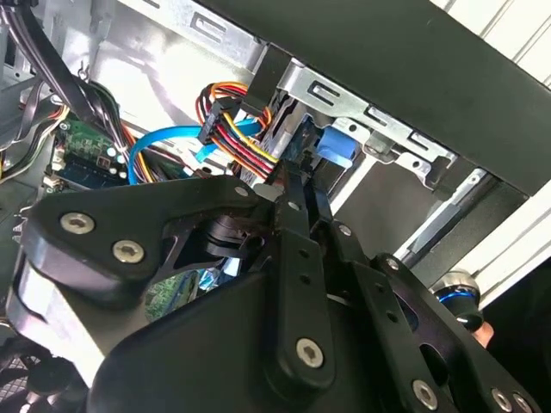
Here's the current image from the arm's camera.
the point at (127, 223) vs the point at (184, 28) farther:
The point at (184, 28).
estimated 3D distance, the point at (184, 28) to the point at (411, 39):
7.7 cm.
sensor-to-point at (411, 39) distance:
11.4 cm.
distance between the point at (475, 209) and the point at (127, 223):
14.4 cm.
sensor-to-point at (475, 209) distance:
15.2 cm.
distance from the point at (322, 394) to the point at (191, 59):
27.7 cm.
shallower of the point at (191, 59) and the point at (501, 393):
The point at (501, 393).
